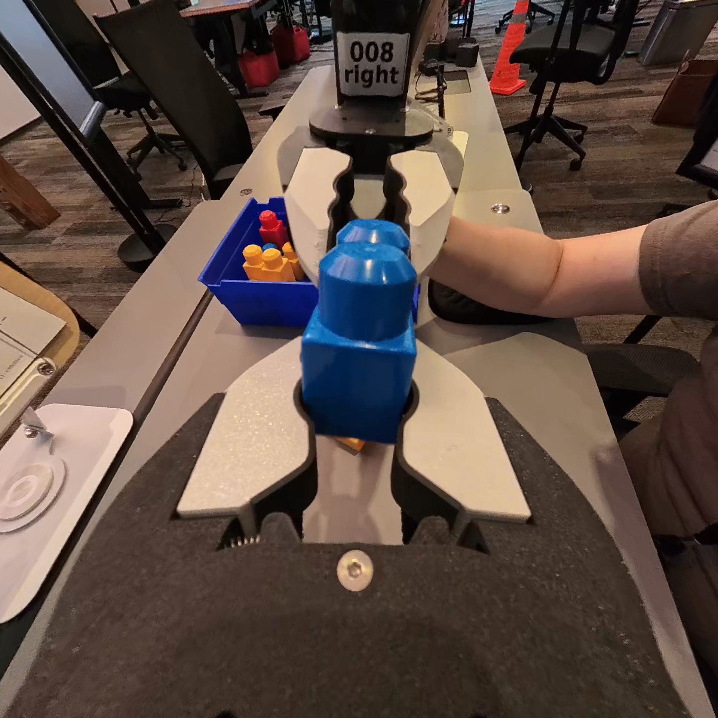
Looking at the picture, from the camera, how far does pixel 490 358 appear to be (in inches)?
16.15

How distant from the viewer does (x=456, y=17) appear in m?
3.031

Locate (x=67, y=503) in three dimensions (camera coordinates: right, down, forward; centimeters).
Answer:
(-33.7, 16.7, 34.8)

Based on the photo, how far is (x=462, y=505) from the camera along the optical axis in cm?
6.4

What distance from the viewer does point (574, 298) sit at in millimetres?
357

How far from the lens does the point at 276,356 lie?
0.111 meters

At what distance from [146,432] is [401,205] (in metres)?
0.428

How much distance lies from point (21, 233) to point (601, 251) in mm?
3468

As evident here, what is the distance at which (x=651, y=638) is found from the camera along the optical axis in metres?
0.046

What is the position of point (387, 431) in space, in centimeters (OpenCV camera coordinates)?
(0.9, 2.3, 9.7)

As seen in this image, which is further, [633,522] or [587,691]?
[633,522]

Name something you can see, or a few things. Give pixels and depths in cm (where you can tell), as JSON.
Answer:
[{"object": "white base plate", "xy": [58, 485], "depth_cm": 35.6}, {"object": "grey table", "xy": [155, 330], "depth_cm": 50.2}, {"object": "blue bin", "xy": [256, 303], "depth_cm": 43.0}, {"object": "yellow block", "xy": [351, 443]}, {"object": "one-stud blue block", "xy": [357, 388], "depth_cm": 8.7}, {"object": "forearm", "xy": [505, 268], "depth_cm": 34.9}]

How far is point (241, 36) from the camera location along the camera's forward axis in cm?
338.8

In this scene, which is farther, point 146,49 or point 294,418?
point 146,49

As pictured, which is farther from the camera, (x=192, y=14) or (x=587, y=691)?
(x=192, y=14)

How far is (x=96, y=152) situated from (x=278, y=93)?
3784mm

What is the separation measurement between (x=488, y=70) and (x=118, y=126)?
4.021 m

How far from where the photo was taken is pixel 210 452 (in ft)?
0.240
